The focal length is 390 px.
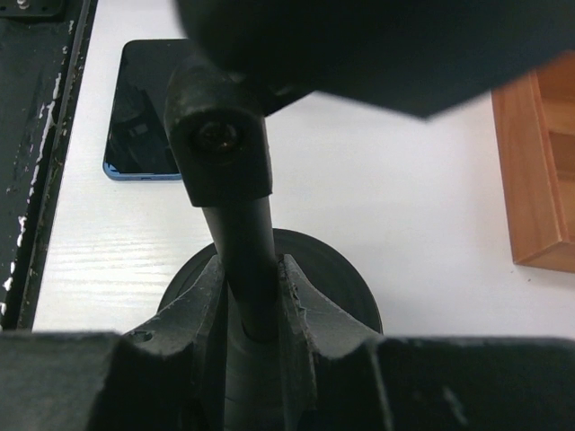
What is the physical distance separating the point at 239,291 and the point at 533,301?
0.257 meters

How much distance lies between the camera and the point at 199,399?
0.075 metres

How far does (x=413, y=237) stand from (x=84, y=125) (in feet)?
0.937

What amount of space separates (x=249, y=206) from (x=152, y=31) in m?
0.351

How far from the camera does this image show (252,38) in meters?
0.064

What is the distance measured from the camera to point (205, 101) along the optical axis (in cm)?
7.0

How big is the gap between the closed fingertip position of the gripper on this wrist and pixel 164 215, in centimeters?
16.6

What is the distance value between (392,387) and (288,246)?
174 millimetres

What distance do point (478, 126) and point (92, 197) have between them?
33.2cm

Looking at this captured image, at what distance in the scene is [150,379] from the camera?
46mm

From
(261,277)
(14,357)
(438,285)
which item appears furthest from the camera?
(438,285)

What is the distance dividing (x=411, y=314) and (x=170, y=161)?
214mm

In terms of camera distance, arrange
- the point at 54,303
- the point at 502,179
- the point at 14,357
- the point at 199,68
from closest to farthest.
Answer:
the point at 14,357 < the point at 199,68 < the point at 54,303 < the point at 502,179

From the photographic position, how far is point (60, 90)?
333mm

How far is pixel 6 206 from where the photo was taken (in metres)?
0.282

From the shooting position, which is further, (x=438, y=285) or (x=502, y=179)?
(x=502, y=179)

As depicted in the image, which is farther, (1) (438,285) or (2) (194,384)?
(1) (438,285)

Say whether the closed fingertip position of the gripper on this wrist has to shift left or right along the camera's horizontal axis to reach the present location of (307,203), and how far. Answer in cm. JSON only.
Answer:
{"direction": "right", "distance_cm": 2.8}

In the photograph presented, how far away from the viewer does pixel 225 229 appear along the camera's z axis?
9.9 centimetres

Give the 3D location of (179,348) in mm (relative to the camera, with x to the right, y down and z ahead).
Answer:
(-17, 21, 61)

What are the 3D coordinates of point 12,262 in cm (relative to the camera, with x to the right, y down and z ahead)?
(-20.0, 3.4, 26.6)

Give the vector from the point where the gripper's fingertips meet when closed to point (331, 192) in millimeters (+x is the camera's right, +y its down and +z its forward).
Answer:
(48, -36, 164)

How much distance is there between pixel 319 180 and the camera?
0.317 meters

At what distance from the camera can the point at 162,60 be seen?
1.135ft

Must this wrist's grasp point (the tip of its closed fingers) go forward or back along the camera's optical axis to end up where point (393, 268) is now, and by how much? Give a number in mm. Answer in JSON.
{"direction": "forward", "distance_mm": 142}

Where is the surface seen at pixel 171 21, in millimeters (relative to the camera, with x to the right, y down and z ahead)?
(-116, -193, 377)
